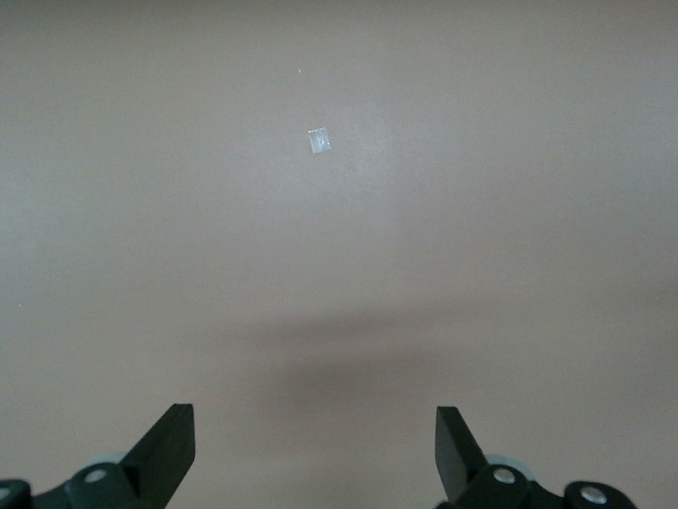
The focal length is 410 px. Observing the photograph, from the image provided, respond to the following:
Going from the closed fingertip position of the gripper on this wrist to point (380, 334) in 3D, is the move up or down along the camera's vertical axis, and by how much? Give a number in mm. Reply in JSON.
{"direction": "down", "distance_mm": 41}

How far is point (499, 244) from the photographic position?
54.7 cm

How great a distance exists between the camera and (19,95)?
53.2cm

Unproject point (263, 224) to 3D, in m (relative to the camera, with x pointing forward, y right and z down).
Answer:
(0.549, -0.106, -0.046)

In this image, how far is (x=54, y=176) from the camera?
545mm

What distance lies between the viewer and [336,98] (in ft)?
1.725

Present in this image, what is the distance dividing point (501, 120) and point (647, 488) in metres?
0.558

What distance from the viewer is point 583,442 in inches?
22.72

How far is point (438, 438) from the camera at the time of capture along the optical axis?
0.477 feet

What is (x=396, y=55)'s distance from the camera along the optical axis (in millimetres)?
518

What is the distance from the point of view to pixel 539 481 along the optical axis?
0.581 m

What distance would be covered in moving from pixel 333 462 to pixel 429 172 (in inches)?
16.88

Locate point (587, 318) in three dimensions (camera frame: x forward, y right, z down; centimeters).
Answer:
(55.8, 33.6, 8.1)

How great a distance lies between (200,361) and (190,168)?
26.5 cm

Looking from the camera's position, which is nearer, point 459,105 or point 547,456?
point 459,105

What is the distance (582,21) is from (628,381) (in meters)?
0.481

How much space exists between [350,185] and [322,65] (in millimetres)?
155

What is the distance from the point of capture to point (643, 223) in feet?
1.775

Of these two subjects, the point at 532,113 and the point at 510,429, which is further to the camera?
the point at 510,429

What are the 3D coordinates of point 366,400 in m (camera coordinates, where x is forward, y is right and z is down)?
(0.576, 0.033, 0.198)

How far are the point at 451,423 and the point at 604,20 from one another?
1.943 ft

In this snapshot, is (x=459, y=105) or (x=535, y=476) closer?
(x=459, y=105)

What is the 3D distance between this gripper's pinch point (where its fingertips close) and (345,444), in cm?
46.7

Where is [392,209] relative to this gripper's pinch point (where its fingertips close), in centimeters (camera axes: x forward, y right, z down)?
(37.9, 7.7, -12.8)

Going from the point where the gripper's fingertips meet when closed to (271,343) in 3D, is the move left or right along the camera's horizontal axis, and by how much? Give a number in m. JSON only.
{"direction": "left", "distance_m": 0.087}
